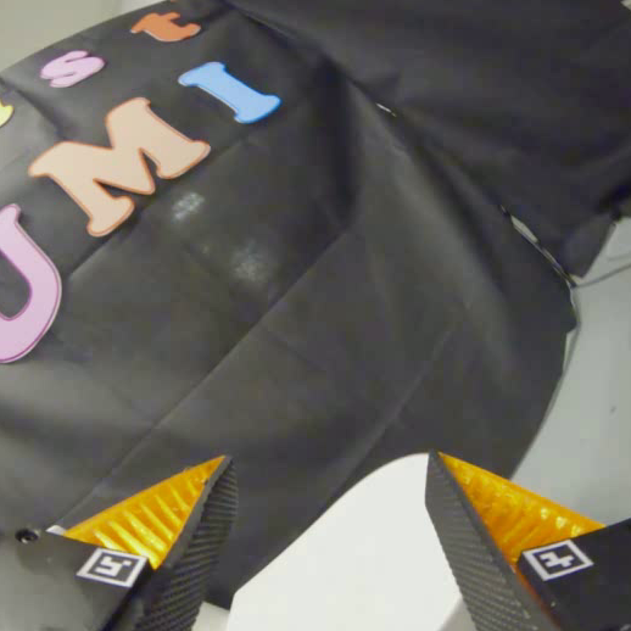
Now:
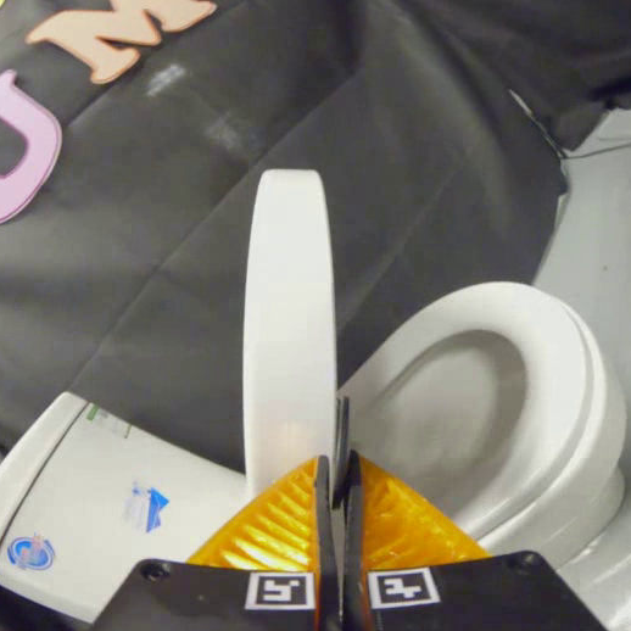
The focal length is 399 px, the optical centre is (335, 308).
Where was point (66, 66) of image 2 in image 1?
[65, 210]
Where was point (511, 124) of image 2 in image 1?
[512, 263]
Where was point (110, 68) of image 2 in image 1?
[105, 220]
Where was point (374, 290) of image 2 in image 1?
[365, 461]
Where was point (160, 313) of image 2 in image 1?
[153, 469]
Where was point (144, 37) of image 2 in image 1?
[139, 183]
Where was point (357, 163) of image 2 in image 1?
[353, 325]
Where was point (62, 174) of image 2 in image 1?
[63, 327]
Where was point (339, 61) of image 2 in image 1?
[334, 212]
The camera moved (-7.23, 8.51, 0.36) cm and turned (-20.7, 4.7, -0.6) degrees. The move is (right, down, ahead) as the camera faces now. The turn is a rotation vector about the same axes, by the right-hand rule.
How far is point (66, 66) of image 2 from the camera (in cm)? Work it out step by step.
In image 1: (65, 210)
Lens distortion: too large to triangulate
Depth by eye ≈ 49.6 cm
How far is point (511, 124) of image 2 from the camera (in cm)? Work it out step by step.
In image 1: (512, 263)
Lens distortion: too large to triangulate
Depth by eye ≈ 89.3 cm
